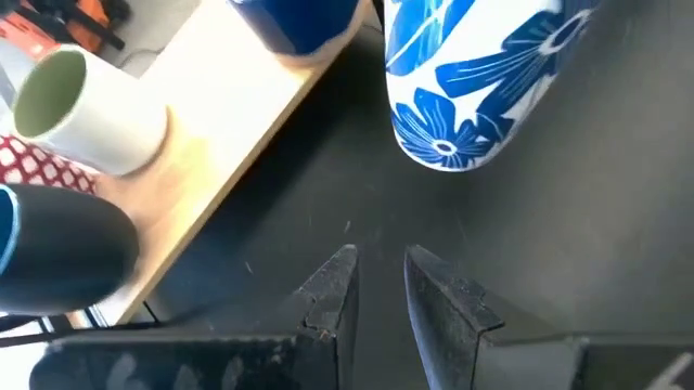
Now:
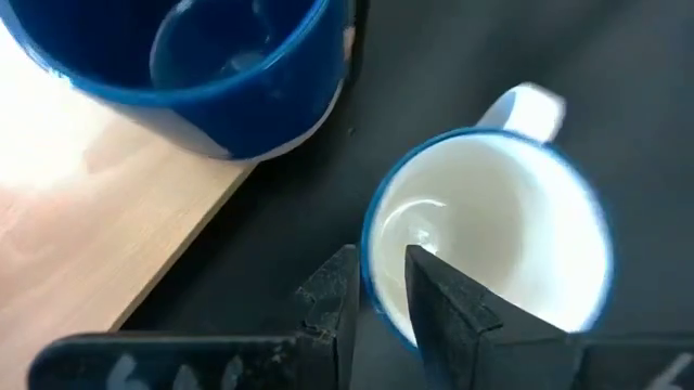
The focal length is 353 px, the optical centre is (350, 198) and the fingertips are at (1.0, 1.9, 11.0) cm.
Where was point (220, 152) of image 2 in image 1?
[291, 48]
